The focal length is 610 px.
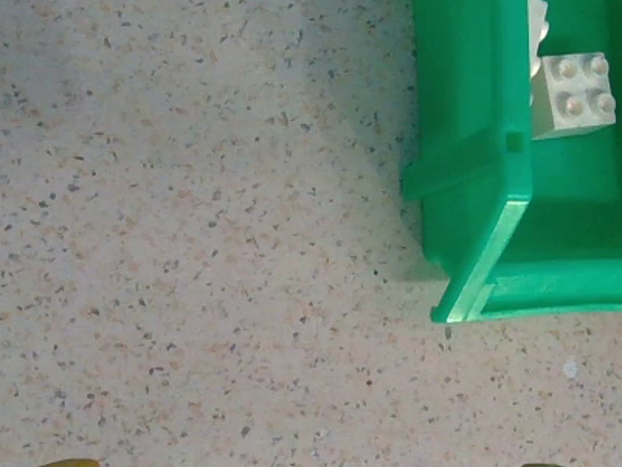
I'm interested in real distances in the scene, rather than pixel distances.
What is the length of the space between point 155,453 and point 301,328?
0.241 ft

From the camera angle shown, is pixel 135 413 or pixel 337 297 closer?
pixel 135 413

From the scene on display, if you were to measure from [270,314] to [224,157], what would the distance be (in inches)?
2.55

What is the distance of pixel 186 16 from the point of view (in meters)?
0.244

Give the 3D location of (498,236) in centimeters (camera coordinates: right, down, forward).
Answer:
(6.0, 0.1, 19.5)

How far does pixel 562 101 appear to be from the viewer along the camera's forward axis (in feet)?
0.852

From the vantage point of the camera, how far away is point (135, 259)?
228mm

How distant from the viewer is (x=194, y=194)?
23.7 centimetres

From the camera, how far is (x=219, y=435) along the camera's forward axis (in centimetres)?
22.8

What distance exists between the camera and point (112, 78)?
0.767 ft

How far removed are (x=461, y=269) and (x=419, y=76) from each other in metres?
0.096

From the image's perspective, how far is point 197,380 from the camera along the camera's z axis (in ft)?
0.749

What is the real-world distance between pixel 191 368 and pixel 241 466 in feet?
0.141

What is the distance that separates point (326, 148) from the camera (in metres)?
0.254

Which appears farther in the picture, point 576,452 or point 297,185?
point 576,452

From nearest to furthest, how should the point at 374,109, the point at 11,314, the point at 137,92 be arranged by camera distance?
the point at 11,314 → the point at 137,92 → the point at 374,109

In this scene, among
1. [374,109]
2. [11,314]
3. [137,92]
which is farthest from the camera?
[374,109]

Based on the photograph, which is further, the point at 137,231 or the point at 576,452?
the point at 576,452

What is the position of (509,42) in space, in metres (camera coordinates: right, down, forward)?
(0.061, -0.058, 0.189)

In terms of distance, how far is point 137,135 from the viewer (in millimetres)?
234

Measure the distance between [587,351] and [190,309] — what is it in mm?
181

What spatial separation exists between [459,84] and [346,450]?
0.148 m

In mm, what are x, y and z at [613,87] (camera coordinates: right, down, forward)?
(142, -68, 290)
